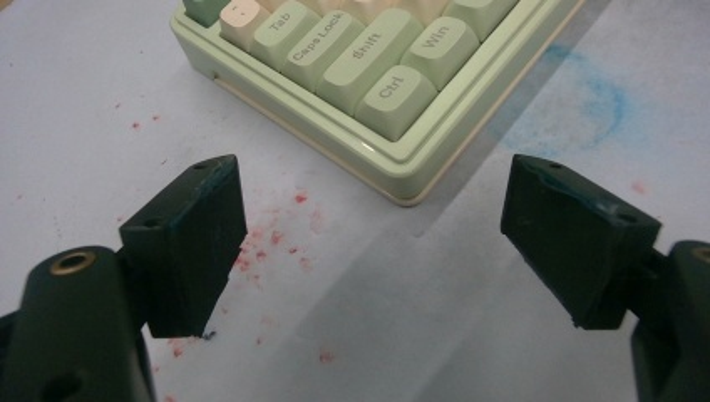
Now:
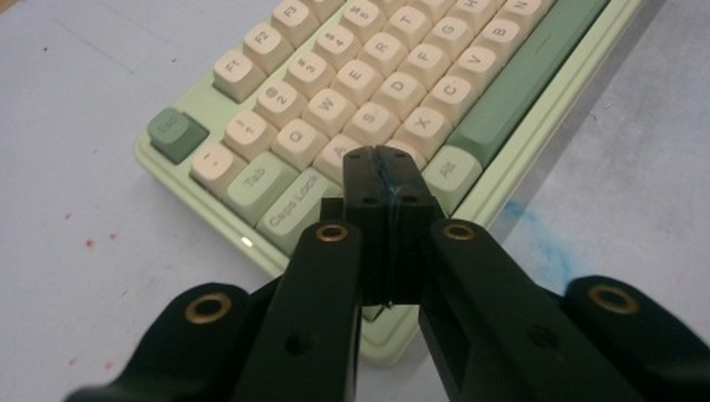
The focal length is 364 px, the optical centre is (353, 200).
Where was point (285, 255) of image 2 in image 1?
[308, 91]
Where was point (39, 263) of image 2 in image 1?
[93, 145]
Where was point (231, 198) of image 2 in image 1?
[258, 41]
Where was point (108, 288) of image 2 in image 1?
[150, 160]
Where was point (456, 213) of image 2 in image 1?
[488, 37]
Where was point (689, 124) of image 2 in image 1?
out of view
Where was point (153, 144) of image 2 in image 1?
[187, 14]
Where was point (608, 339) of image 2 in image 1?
on the gripper
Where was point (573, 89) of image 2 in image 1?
out of view
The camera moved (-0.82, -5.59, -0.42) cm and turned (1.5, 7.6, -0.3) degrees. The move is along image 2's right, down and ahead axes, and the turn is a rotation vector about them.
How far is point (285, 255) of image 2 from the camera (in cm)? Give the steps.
Same point in image 1: (308, 91)
Lens distortion: small
Without the rotation = (308, 91) rotated by (-1.5, -7.6, 0.3) degrees = (259, 98)
Disparity in y = 98 − 255 = -157 px
Pixels from centre = 98 − 200 = -102 px
Depth = (focal length × move down − pixels from centre × move ahead) / disparity = (364 × (-5.59) − (-102) × (-0.42)) / (-157) = (-2034.76 − 42.84) / (-157) = -2077.6 / (-157) = 13.2 cm
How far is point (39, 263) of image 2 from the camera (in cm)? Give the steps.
Same point in image 1: (93, 145)
Lens distortion: small
Without the rotation = (93, 145) rotated by (-1.5, -7.6, 0.3) degrees = (14, 147)
Disparity in y = 147 − 263 = -116 px
Pixels from centre = 147 − 200 = -53 px
Depth = (focal length × move down − pixels from centre × move ahead) / disparity = (364 × (-5.59) − (-53) × (-0.42)) / (-116) = (-2034.76 − 22.26) / (-116) = -2057.02 / (-116) = 17.7 cm
